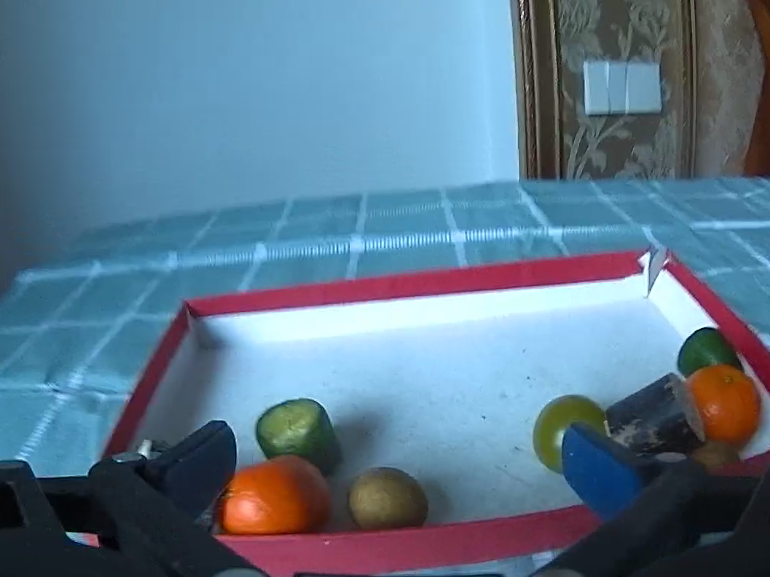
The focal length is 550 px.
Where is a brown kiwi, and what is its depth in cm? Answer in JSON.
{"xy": [387, 498], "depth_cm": 19.0}
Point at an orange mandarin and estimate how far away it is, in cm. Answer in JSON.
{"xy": [273, 495], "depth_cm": 17.7}
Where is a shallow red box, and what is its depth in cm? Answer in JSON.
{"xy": [415, 547], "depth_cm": 17.3}
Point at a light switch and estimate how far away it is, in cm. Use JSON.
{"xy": [622, 86], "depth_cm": 84.1}
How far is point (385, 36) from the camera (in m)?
0.78
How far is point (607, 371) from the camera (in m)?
0.29
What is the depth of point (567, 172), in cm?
87.6
